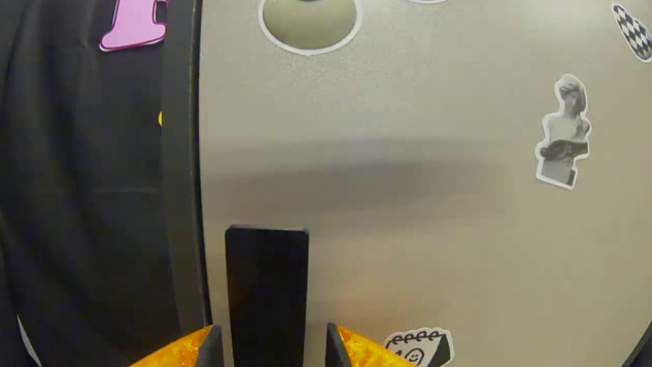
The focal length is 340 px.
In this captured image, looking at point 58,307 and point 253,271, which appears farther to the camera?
point 58,307

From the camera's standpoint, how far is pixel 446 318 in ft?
0.482

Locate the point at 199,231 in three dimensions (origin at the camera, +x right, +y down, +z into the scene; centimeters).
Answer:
(-5.7, 2.5, 14.1)

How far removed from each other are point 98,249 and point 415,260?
1.867ft

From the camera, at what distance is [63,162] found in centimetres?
46.6

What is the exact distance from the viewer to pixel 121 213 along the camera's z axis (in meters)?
0.487

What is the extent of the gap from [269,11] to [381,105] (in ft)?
0.229

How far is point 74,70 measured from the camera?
1.521 ft

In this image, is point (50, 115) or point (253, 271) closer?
point (253, 271)

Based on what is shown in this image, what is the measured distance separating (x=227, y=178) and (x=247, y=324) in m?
0.074

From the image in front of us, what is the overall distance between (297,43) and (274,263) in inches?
4.24

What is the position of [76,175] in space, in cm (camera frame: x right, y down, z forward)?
(-44.3, -2.0, 47.0)

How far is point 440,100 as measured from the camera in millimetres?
134

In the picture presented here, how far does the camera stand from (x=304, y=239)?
137mm

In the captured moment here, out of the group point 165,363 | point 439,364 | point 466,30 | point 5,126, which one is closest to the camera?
point 165,363

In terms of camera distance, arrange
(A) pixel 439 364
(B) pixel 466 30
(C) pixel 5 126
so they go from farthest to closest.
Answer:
(C) pixel 5 126 > (A) pixel 439 364 > (B) pixel 466 30

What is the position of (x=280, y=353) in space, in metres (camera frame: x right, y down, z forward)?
(-0.018, 0.089, 0.133)

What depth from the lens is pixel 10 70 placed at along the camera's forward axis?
0.414m

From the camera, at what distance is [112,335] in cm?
49.0

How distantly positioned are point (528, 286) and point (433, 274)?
2.44 inches

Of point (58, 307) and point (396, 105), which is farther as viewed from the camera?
point (58, 307)

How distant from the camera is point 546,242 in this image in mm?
143

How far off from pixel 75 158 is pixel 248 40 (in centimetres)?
53.3
